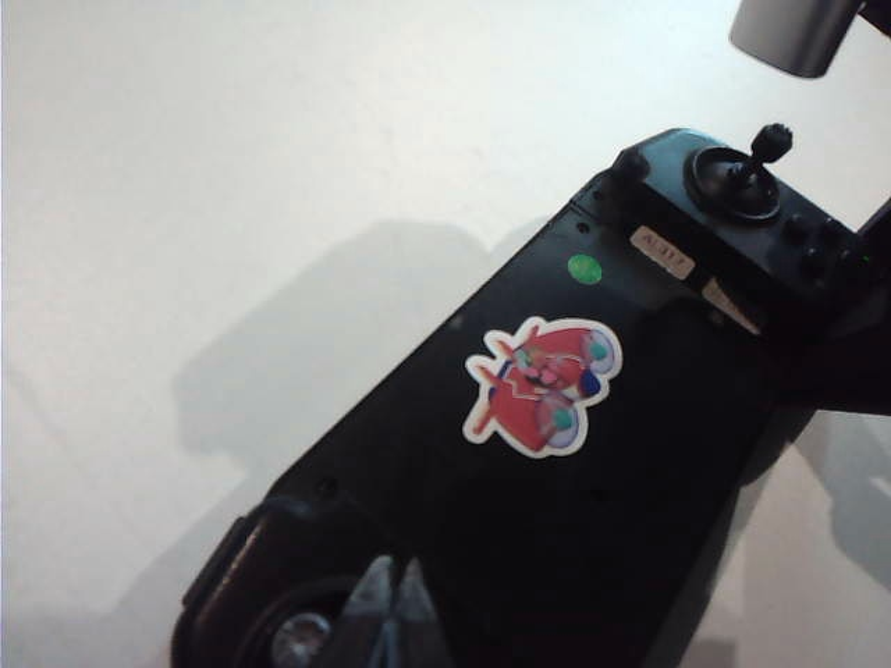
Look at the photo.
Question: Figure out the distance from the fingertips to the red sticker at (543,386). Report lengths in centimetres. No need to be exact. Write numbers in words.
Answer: Seven centimetres.

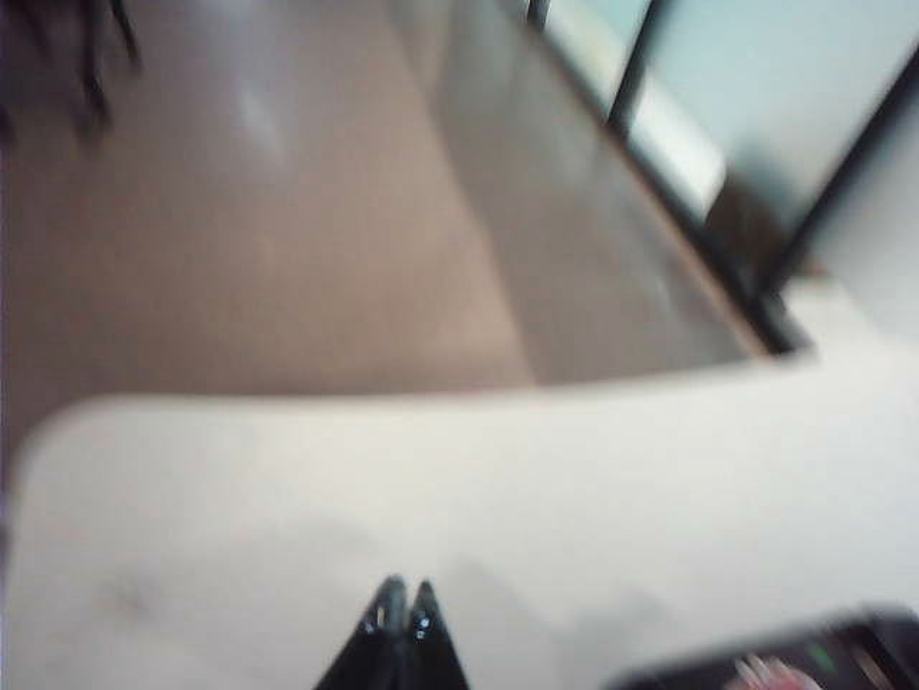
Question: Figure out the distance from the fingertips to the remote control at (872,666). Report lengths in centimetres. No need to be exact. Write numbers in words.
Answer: Thirty-six centimetres.

